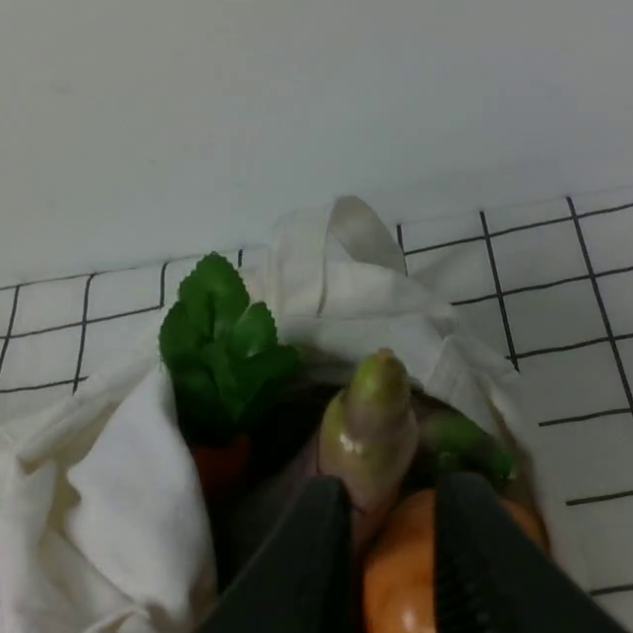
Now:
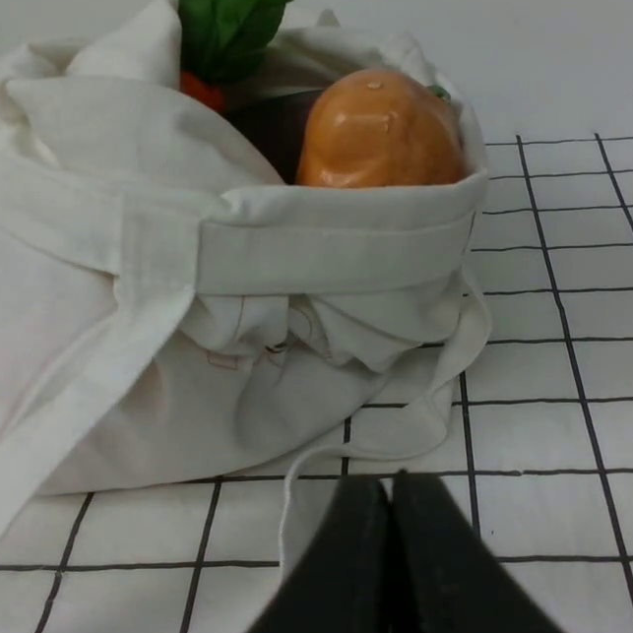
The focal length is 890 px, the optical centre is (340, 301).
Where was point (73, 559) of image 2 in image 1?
out of view
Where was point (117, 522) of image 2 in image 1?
out of view
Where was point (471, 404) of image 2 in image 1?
out of view
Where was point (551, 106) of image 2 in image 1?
[605, 166]
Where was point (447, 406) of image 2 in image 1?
out of view
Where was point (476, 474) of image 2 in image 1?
out of view
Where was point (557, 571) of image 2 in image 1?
out of view
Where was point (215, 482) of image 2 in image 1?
out of view
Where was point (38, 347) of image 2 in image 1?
out of view
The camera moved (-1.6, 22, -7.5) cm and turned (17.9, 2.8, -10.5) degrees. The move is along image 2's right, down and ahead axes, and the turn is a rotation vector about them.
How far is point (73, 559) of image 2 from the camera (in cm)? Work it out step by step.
Match in image 1: out of view, so can't triangulate
Depth ≈ 30.9 cm
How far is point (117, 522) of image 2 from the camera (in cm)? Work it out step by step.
Match in image 1: out of view, so can't triangulate
Depth ≈ 32.1 cm
